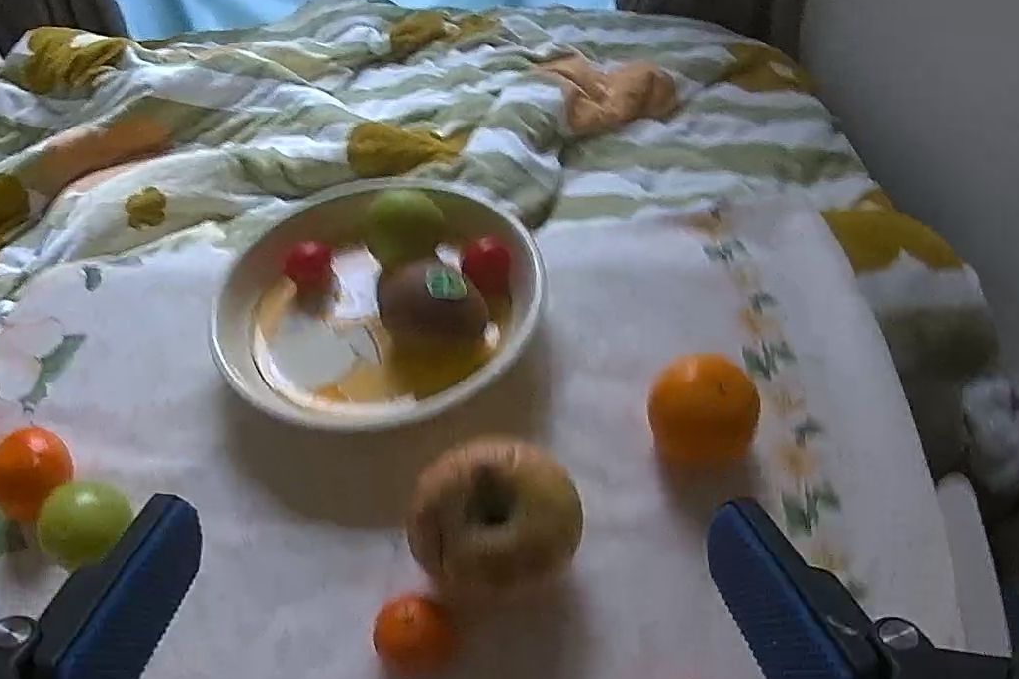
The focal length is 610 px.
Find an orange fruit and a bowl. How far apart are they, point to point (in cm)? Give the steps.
Orange fruit: at (703, 407), depth ≈ 26.5 cm
Bowl: at (335, 215), depth ≈ 41.6 cm
Offset in the image plane ≈ 23.0 cm
Depth offset = 41.6 − 26.5 = 15.1 cm
Distance = √(offset in the image plane² + depth offset²) = √(23.0² + 15.1²) = 27.5 cm
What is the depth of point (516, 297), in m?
0.359
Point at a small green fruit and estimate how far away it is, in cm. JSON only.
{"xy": [82, 519], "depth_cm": 24.4}
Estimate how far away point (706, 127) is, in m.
0.824
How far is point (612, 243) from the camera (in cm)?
41.4
